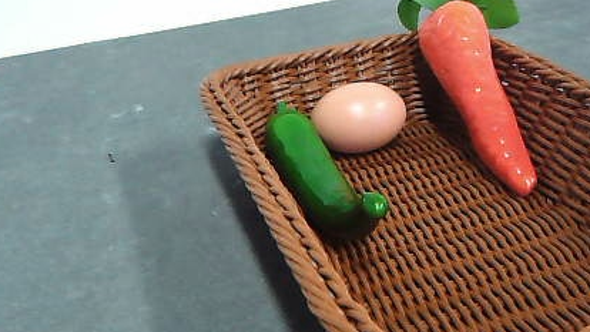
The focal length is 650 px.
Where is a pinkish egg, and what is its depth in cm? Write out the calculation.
Pixel: (358, 118)
Edge pixels: (344, 84), (376, 148)
Size in pixels = sqrt((376 - 344)**2 + (148 - 84)**2) = 72 px
Actual size ~ 4.4 cm
Distance from the camera = focal length * actual size / size in pixels = 650 * 4.4 / 72 = 39.7 cm
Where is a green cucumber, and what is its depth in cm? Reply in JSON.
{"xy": [315, 171], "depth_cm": 35.0}
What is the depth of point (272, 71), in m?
0.43
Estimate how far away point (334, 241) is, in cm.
34.1
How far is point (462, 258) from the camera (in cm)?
31.9
